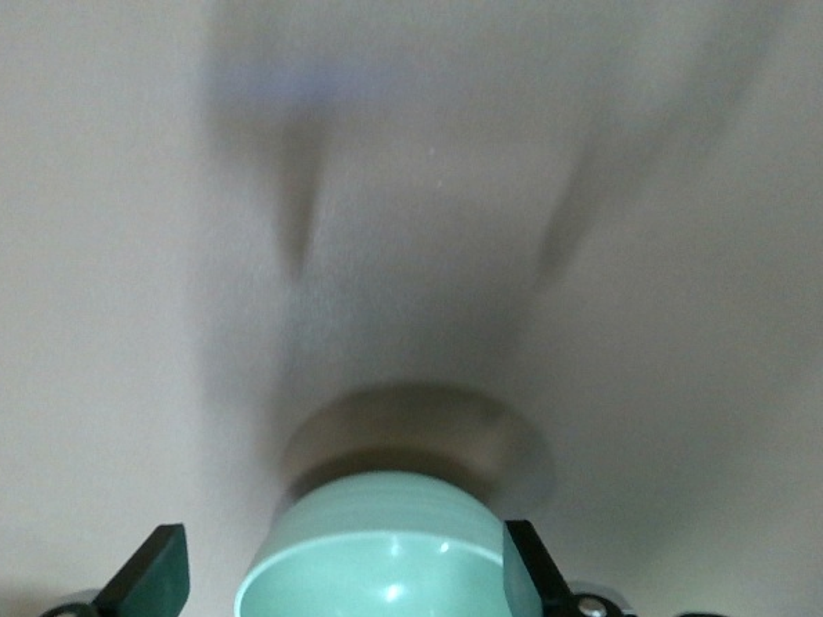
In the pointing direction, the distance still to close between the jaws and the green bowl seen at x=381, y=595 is eleven centimetres.
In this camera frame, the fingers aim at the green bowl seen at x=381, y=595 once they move down.
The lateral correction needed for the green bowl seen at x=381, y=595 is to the right.
